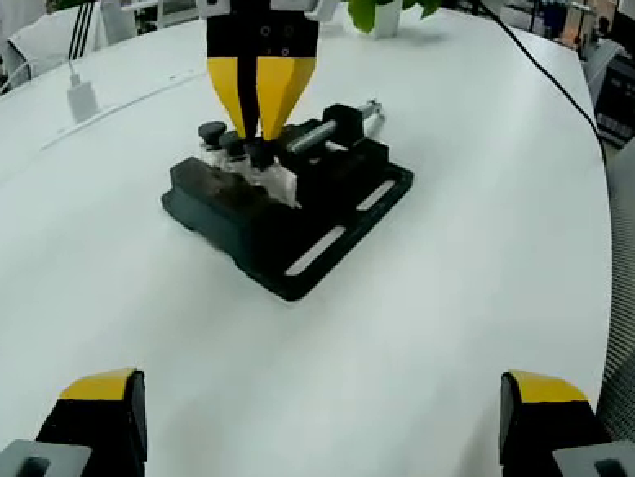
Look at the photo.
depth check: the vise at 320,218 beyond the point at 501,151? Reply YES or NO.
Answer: NO.
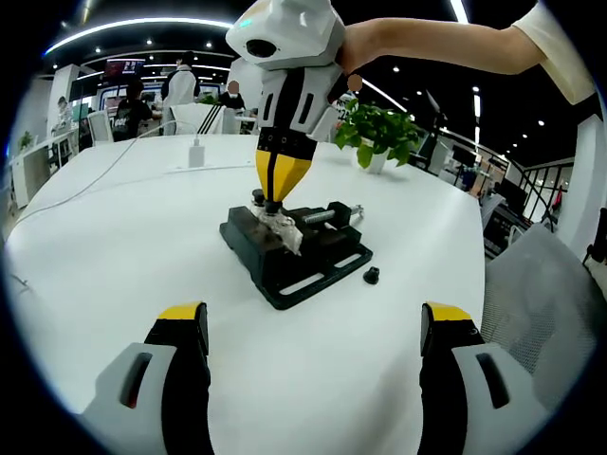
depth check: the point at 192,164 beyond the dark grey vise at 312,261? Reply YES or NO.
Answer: YES.
